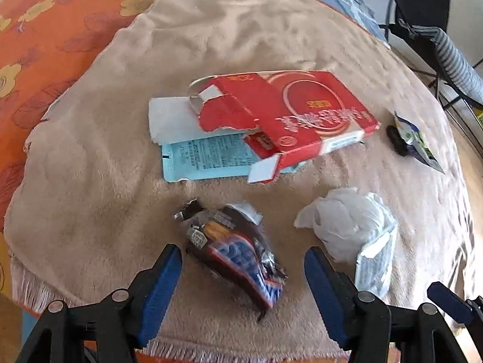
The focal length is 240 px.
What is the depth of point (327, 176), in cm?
18.6
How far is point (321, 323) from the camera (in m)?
0.15
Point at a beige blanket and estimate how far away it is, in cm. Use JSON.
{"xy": [88, 218], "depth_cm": 12.3}
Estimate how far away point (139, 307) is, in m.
0.07
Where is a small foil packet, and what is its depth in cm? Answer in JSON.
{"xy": [226, 238], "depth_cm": 12.0}
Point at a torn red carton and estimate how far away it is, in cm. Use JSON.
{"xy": [296, 116], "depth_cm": 14.0}
